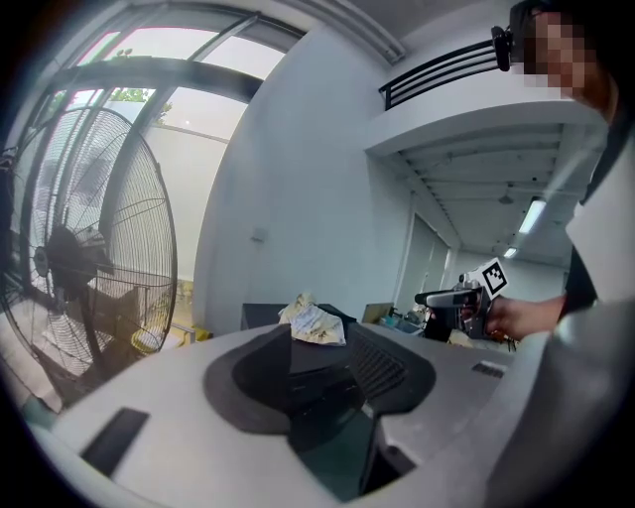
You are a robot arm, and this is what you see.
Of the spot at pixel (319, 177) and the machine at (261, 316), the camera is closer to the machine at (261, 316).
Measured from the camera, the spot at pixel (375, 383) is 6.3 centimeters away.
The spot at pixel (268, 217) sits 100.0 centimeters from the camera.
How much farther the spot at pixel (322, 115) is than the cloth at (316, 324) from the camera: 47.0 centimeters.
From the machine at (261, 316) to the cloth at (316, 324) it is 27.1 centimeters.
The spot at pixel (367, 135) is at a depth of 136.9 centimeters.
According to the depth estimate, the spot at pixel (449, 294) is 23.1 centimeters from the camera.
